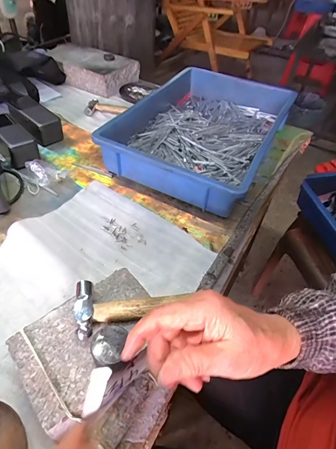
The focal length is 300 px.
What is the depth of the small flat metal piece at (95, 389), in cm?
21.8
